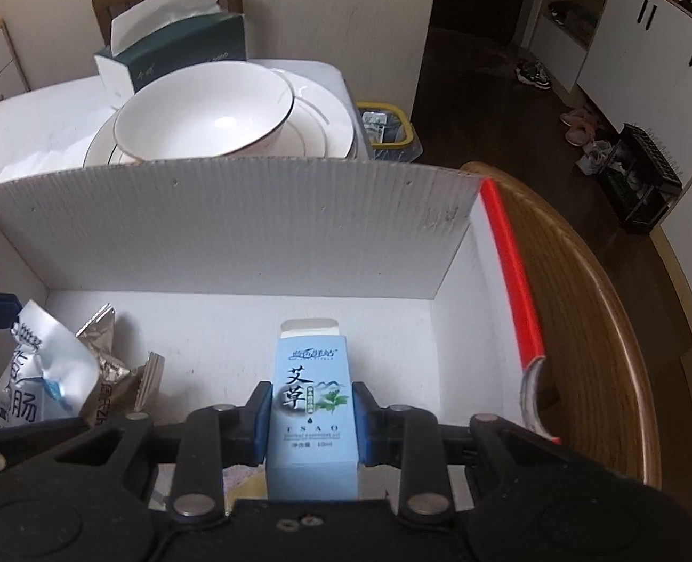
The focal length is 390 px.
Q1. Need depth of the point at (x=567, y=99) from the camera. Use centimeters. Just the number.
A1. 198.2

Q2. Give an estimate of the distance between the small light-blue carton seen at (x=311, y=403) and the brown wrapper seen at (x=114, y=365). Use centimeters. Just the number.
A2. 11.0

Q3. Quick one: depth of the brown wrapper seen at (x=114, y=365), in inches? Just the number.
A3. 6.7

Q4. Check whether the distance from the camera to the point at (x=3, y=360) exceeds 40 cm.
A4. no

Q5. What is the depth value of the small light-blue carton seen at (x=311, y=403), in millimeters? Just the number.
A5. 129

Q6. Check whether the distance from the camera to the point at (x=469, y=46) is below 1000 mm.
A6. no

